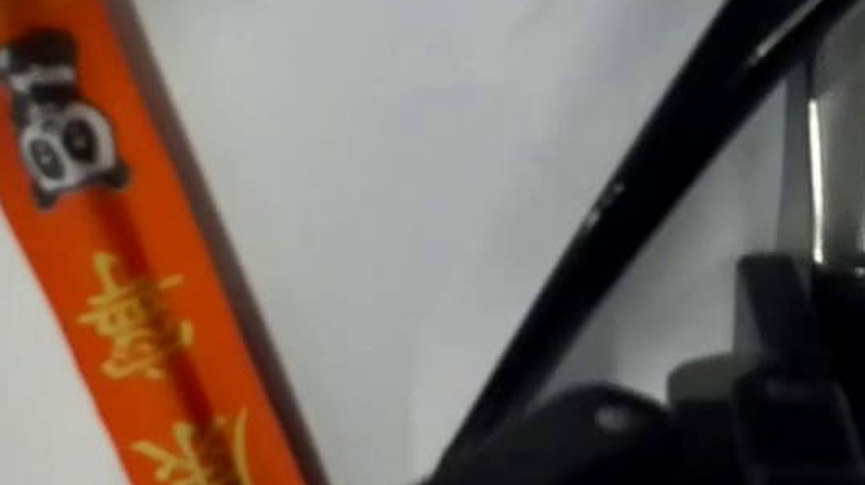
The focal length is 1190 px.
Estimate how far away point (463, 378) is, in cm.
18.1
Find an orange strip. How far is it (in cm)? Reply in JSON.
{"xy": [56, 121], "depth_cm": 16.9}
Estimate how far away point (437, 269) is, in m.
0.177
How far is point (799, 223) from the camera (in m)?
0.168
